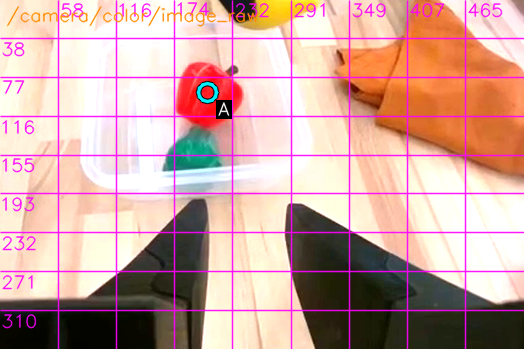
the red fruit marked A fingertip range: 249 mm
